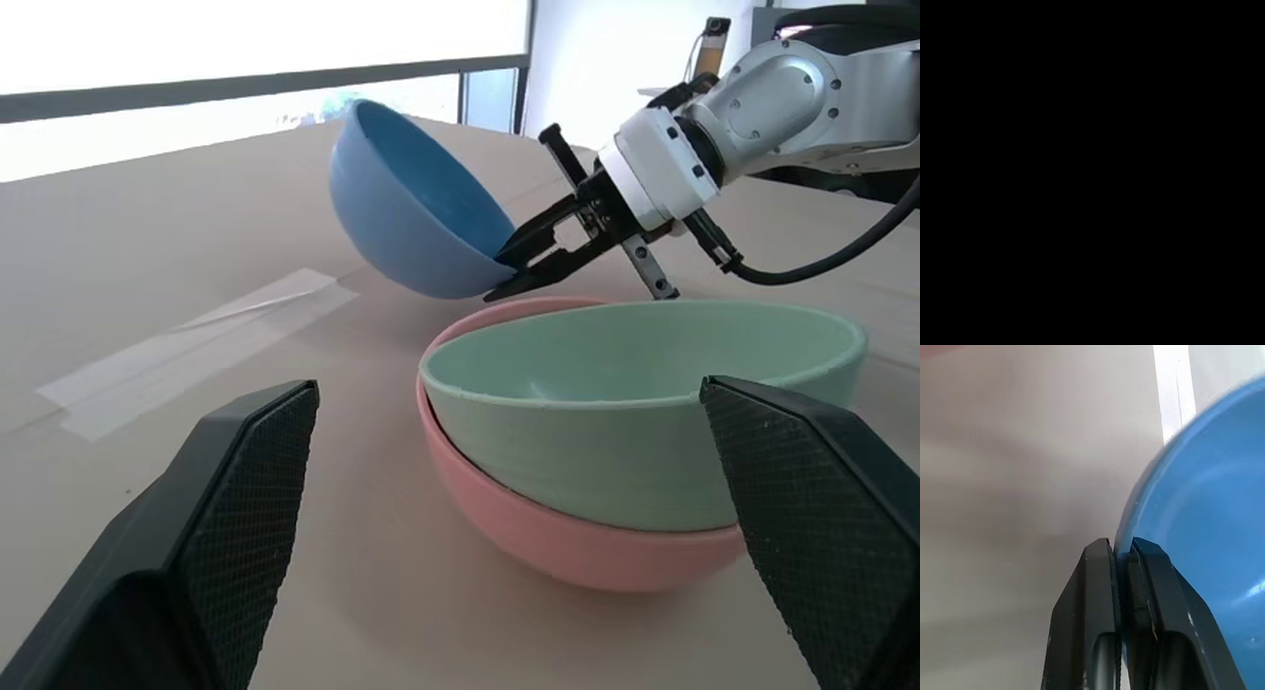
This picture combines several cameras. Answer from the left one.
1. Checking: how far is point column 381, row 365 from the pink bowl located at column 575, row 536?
18.9 centimeters
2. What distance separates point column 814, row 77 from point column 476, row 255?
18.6 centimeters
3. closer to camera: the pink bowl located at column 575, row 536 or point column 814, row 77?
the pink bowl located at column 575, row 536
